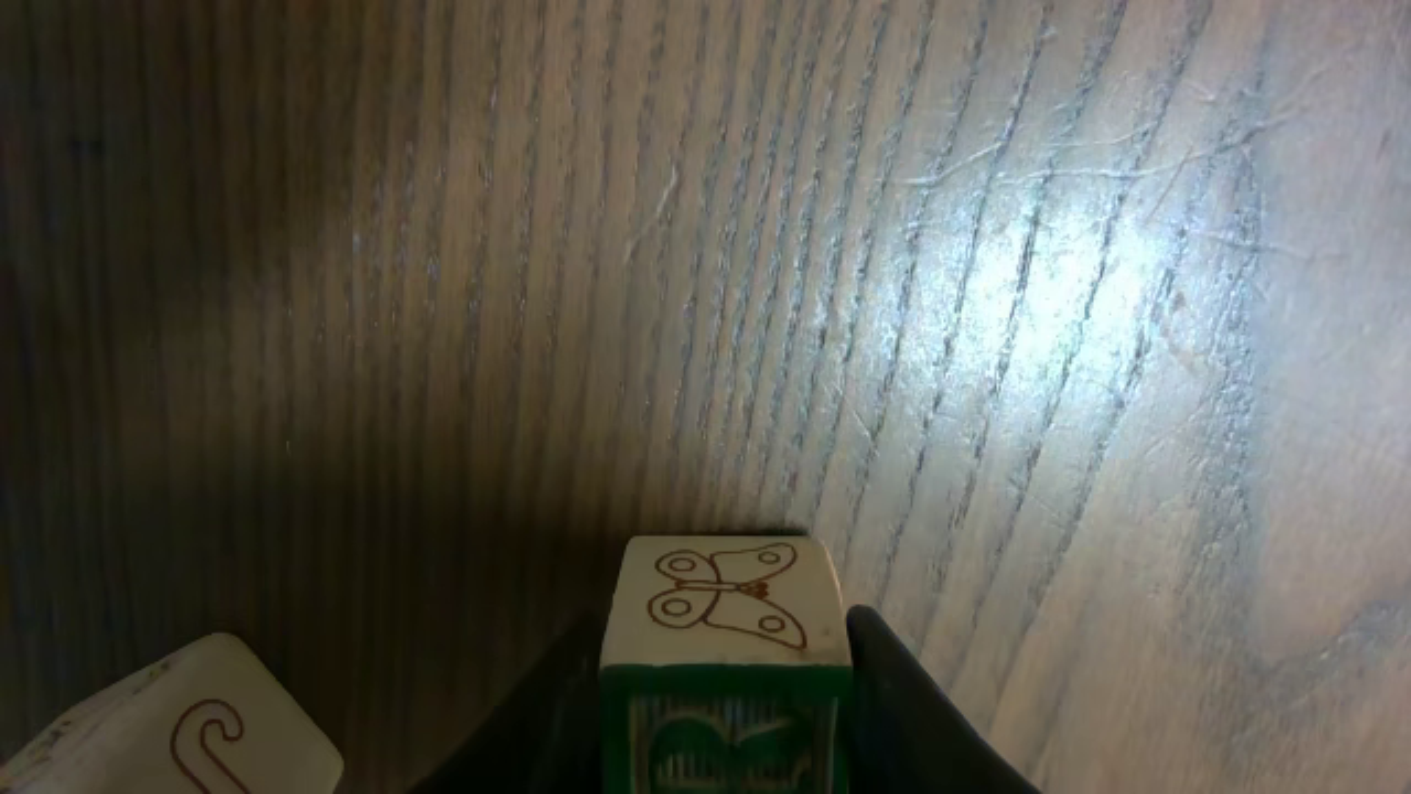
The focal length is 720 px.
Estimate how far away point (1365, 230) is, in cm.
10.2
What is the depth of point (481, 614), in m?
0.105
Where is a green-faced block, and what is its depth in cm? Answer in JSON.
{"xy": [728, 662], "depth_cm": 7.5}
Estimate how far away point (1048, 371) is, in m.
0.103
